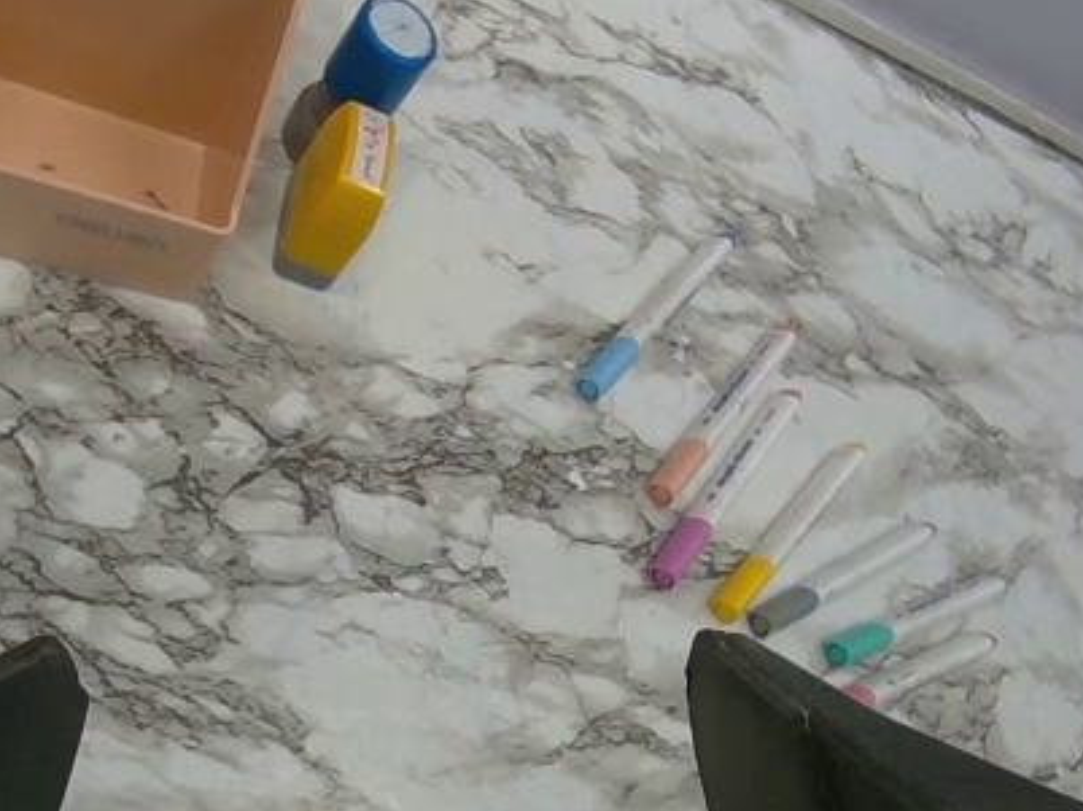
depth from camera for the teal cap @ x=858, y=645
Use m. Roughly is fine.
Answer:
That's 0.42 m.
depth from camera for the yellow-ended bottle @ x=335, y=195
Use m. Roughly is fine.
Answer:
That's 0.32 m.
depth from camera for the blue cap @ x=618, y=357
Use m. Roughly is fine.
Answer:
That's 0.41 m.
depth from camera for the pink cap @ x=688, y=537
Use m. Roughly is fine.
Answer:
That's 0.40 m.
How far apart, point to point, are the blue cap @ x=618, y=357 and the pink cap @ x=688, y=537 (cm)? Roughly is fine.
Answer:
Estimated: 7 cm.
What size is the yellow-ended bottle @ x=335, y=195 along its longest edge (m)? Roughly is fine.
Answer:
Roughly 0.06 m at its longest.
